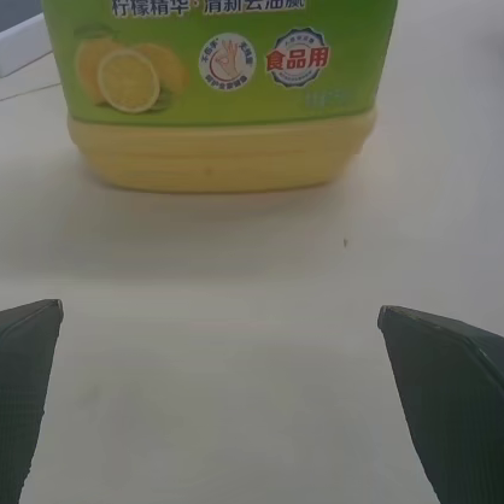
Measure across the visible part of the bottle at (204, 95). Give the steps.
Actual size ~ 12.4 cm
Edges: (65, 95), (375, 95)
Apparent size = 375 - 65 = 310 px
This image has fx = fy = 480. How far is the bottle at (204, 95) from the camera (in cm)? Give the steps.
Depth = focal length * actual size / apparent size = 480 * 12.4 / 310 = 19.2 cm
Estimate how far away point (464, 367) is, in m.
0.072
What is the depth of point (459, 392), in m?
0.073
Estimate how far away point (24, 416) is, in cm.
8.0
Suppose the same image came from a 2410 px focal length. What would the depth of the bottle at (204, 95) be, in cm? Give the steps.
Depth = focal length * actual size / apparent size = 2410 * 12.4 / 310 = 96.4 cm
